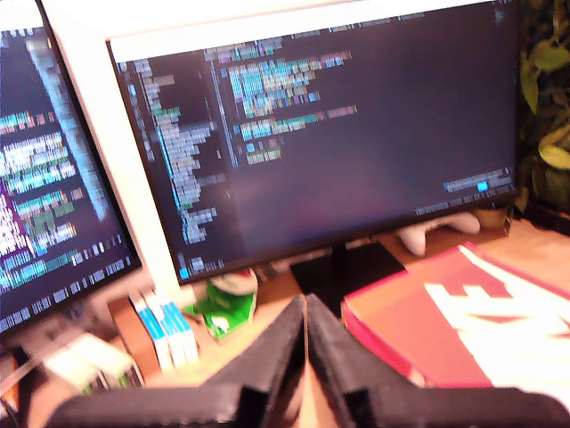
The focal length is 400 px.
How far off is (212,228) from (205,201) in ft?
0.131

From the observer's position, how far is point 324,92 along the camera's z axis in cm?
52.7

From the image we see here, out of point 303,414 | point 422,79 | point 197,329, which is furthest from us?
point 197,329

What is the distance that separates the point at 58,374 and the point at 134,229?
0.213m

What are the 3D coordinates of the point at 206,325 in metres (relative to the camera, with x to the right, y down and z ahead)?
(-0.139, 0.160, 0.629)

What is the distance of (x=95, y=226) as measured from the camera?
543mm

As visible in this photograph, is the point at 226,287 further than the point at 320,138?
Yes

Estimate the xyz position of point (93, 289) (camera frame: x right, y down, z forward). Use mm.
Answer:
(-274, 91, 552)

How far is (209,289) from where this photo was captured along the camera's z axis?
69.7 centimetres

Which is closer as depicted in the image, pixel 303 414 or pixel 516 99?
pixel 303 414

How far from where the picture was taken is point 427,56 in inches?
21.55

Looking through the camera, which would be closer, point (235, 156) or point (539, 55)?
point (235, 156)

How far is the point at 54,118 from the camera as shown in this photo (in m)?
0.488

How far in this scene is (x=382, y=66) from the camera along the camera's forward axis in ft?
1.758

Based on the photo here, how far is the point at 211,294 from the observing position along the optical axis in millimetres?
690

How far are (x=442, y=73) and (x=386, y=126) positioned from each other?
10.5 cm

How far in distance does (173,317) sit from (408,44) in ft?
1.654

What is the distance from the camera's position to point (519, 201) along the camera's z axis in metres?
0.766

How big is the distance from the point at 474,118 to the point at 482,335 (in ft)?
1.092

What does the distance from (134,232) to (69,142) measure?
0.516 feet

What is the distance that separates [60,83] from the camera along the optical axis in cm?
48.8

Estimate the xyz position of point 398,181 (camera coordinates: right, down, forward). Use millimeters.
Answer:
(153, -60, 595)

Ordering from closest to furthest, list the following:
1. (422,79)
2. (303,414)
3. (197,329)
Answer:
(303,414) → (422,79) → (197,329)
